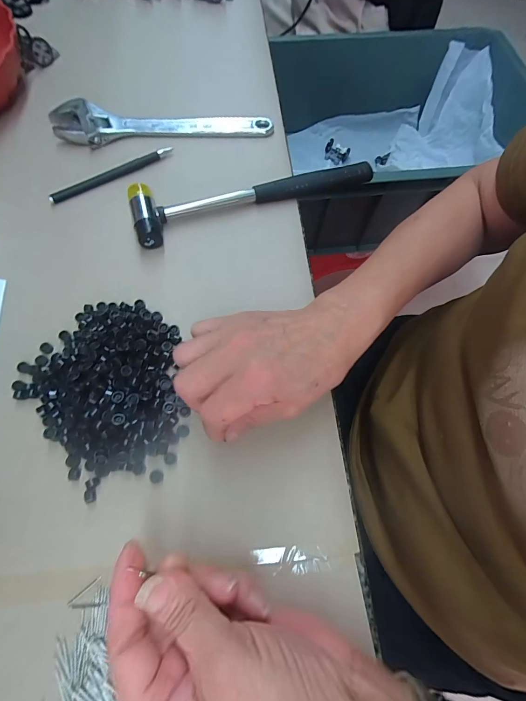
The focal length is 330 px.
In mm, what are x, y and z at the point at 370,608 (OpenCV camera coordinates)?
(71, 169, 216)

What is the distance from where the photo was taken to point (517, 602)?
0.715 feet

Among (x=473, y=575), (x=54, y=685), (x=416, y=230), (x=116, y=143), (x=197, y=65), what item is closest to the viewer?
(x=54, y=685)

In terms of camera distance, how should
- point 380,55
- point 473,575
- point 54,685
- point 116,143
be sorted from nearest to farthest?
point 54,685 → point 473,575 → point 116,143 → point 380,55

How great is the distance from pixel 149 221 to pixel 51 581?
284 mm

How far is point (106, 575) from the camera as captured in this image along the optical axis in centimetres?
21.5

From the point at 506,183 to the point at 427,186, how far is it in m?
0.243

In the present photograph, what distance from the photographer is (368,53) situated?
0.617 metres

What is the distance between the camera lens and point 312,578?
0.221 m

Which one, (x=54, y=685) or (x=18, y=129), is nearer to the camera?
(x=54, y=685)

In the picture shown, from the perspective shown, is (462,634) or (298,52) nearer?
(462,634)

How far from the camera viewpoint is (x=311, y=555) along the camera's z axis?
0.224 meters

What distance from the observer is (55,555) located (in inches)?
8.62

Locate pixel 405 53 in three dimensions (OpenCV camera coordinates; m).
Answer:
(0.273, -0.569, 0.629)

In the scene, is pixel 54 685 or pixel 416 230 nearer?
pixel 54 685

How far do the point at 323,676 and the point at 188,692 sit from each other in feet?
0.191

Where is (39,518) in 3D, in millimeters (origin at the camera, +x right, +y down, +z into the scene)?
(-156, 117, 228)

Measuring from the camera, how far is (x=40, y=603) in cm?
21.0

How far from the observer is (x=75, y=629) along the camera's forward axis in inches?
8.11

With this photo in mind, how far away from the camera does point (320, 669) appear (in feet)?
0.465

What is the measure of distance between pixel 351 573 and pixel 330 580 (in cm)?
1.5

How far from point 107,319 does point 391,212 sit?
1.668 feet

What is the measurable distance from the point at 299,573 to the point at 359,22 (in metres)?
0.981
